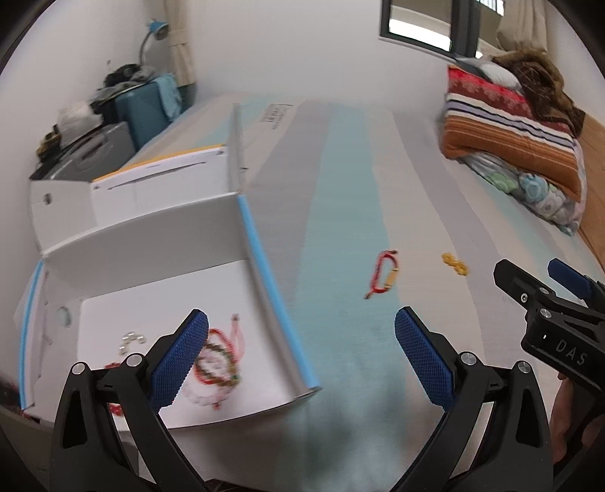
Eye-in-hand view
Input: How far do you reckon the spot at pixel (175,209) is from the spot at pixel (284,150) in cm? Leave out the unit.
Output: 48.1
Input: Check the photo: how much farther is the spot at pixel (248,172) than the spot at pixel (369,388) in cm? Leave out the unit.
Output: 32.2
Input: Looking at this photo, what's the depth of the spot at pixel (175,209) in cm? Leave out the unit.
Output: 24.8
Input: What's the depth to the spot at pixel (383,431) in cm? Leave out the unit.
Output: 19.3
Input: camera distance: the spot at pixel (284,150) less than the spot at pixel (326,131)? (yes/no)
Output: Yes.
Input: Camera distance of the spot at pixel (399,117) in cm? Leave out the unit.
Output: 91.1
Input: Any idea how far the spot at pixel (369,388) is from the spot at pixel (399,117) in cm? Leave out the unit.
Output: 111.1
